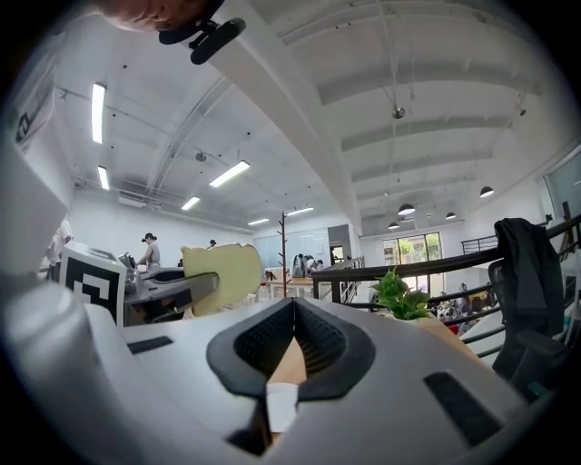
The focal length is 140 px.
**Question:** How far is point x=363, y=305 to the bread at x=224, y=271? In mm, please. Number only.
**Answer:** 940

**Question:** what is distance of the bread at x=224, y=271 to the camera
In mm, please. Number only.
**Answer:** 192

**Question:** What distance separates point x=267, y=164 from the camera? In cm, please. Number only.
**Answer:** 375.5

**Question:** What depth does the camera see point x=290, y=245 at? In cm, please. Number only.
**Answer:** 669.7

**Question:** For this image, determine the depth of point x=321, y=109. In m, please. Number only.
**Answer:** 2.091

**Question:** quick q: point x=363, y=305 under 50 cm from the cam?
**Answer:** no

